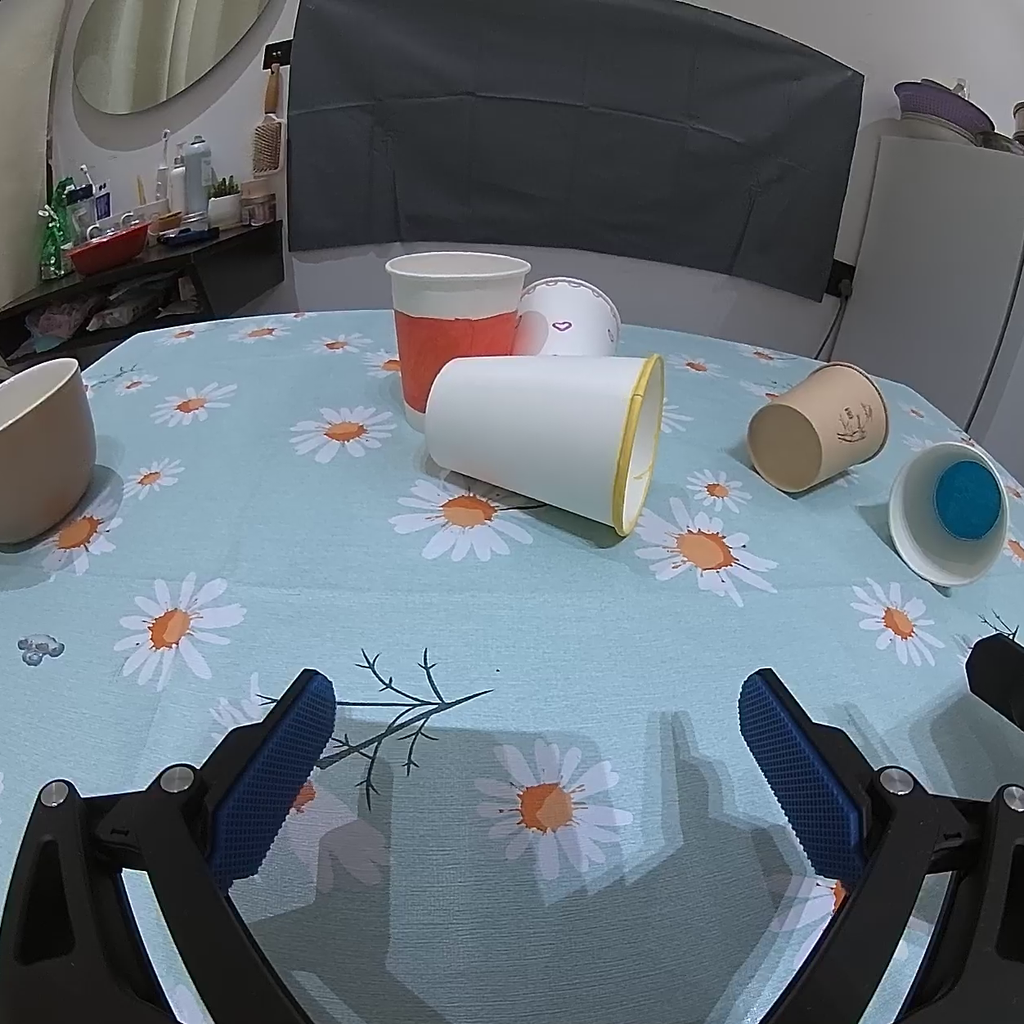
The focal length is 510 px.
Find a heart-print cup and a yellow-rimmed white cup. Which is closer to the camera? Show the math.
Heart-print cup: pixel (565, 315), depth ≈ 26.2 cm
Yellow-rimmed white cup: pixel (565, 433), depth ≈ 18.0 cm
Depths: 18.0 < 26.2
Closer: yellow-rimmed white cup
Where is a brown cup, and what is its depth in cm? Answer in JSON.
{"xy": [833, 422], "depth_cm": 23.4}
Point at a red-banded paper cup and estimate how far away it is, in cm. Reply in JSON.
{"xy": [455, 300], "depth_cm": 21.1}
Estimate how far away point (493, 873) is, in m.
0.106
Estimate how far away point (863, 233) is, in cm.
82.4
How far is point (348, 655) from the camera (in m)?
0.153
